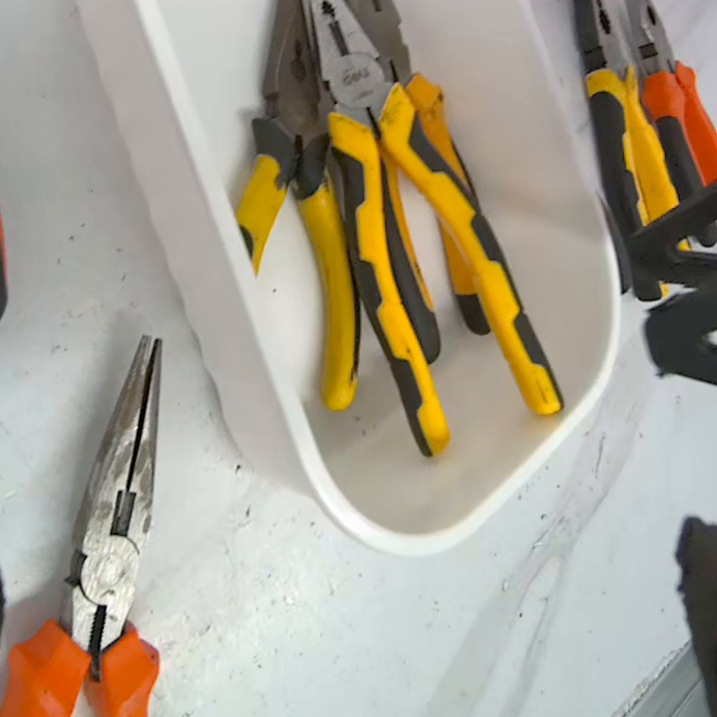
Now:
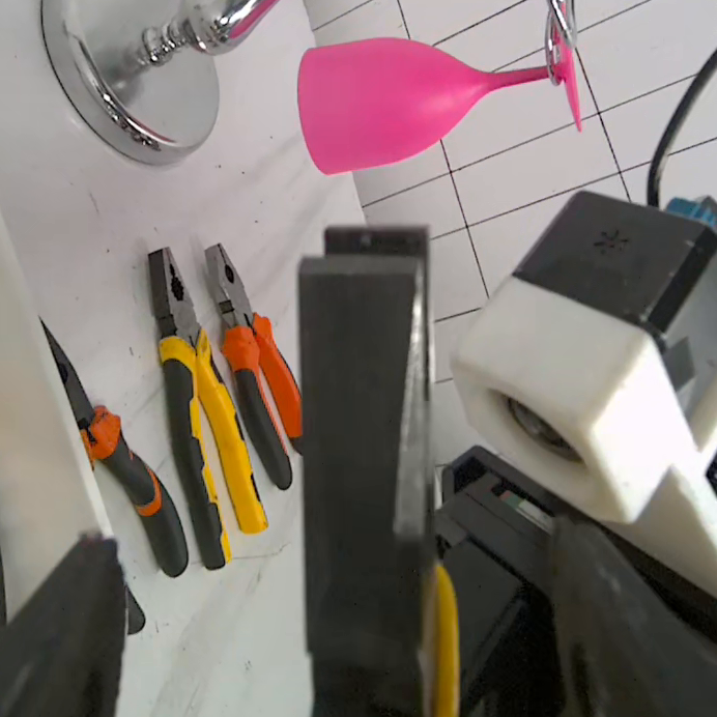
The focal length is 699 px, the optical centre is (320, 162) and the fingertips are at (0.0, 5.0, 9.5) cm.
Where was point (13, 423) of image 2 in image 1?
[497, 106]
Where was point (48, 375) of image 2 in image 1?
[540, 57]
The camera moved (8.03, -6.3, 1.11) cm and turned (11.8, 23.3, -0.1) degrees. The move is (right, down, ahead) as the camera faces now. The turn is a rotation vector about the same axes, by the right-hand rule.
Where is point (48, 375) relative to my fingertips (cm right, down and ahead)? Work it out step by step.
Same point in image 1: (540, 57)
Lens distortion: small
Corrected for the turn = (540, 57) rotated by (-11.8, -23.3, 0.1) degrees = (247, 205)
Parallax in x = 247 − 48 = 199 px
Pixels from centre = 247 − 320 = -73 px
Depth = (focal length × move right − pixels from centre × move ahead) / parallax = (699 × 8.03 − (-73) × 1.11) / 199 = (5612.97 − (-81.03)) / 199 = 5694 / 199 = 28.6 cm
Right of the camera ≈ -11.2 cm
Down from the camera ≈ 8.2 cm
From the fingertips = (right, down, depth) − fingertips = (-11.2, 8.2, 28.6) − (0.0, 5.0, 9.5) = (-11.2, 3.2, 19.1) cm
If I closed now, would that point be between the fingertips? no
